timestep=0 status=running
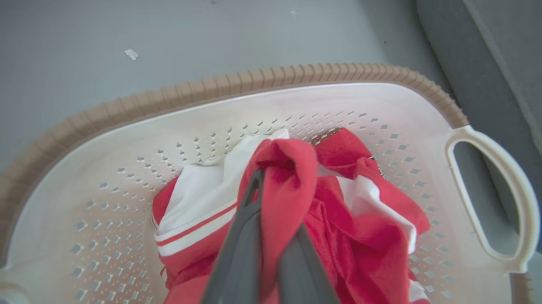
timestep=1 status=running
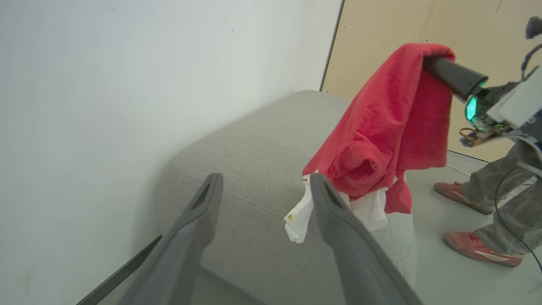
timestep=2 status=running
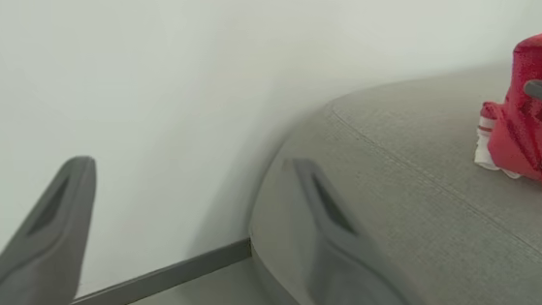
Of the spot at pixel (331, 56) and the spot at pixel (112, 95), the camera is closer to the spot at pixel (112, 95).
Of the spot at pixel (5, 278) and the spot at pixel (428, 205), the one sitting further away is the spot at pixel (428, 205).
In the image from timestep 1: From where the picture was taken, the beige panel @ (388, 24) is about 142.9cm away.
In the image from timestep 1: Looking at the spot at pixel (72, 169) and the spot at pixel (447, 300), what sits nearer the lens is the spot at pixel (72, 169).
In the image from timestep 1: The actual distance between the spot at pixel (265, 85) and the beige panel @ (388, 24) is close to 110.4cm.
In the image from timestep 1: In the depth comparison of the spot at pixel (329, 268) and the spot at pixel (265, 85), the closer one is the spot at pixel (329, 268).
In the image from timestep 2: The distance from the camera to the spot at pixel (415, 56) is 76.0cm.
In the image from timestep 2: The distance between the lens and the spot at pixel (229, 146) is 61.7cm.
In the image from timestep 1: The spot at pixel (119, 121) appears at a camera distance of 42.7cm.
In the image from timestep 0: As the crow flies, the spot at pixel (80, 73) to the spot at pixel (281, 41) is 26.3cm.
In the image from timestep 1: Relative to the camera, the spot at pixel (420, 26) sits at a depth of 136.9cm.
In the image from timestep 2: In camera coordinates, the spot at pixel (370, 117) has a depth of 55.8cm.
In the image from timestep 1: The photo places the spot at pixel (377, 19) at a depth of 143.8cm.
